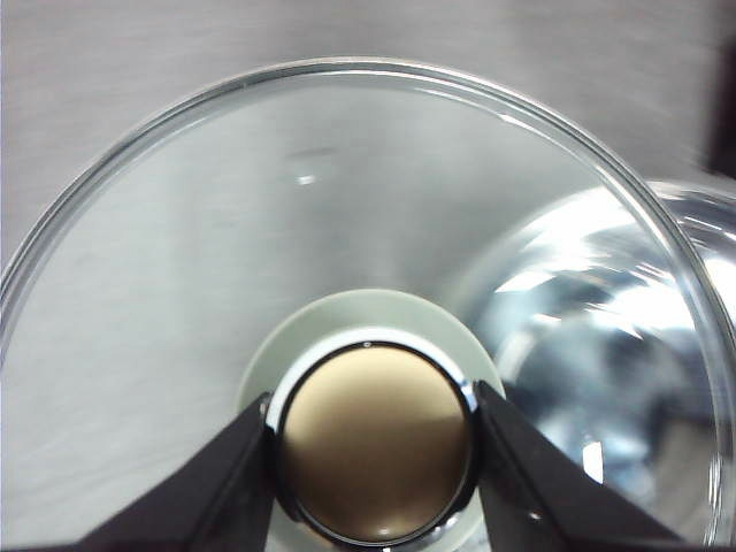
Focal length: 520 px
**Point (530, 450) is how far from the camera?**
About 86 mm

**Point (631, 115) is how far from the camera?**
About 436 mm

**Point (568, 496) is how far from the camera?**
About 75 mm

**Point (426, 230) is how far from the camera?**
About 411 mm

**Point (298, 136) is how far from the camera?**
About 424 mm

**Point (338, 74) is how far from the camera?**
About 170 mm

